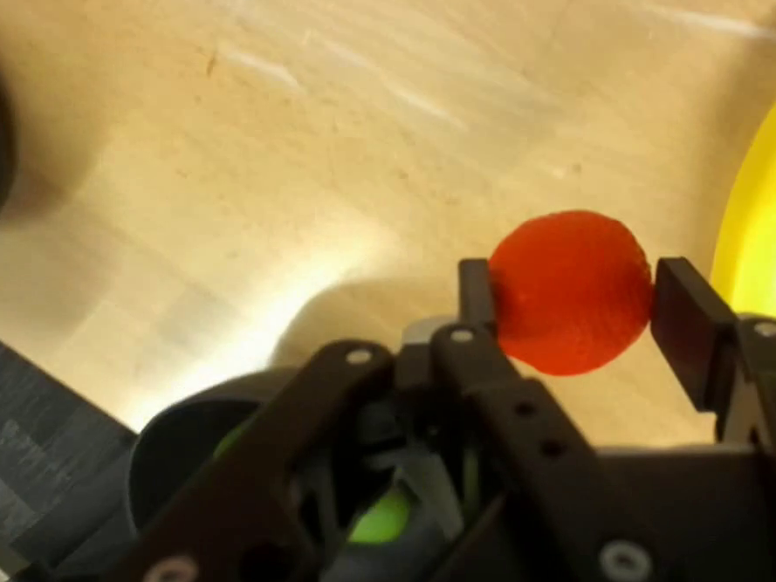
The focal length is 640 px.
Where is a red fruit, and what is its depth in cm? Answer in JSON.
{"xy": [569, 267], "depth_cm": 16.4}
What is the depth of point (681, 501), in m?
0.088
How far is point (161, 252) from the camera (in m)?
0.325
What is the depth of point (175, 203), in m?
0.311
